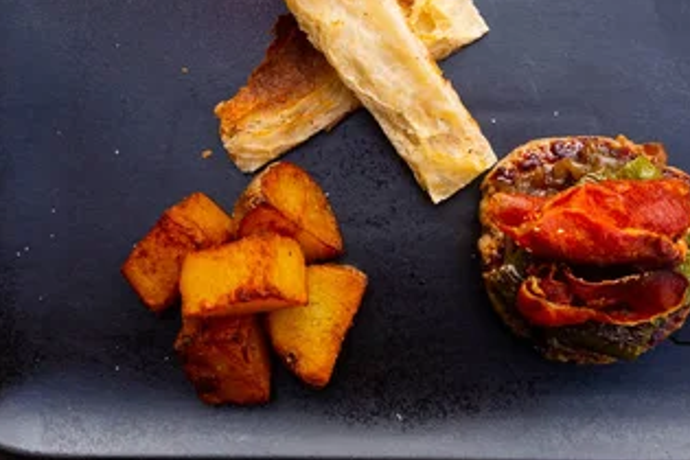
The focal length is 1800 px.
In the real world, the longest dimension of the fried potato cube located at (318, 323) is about 4.4 cm.
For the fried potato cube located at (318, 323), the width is 2.8 cm.
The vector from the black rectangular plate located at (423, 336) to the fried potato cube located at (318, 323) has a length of 4.4 cm.
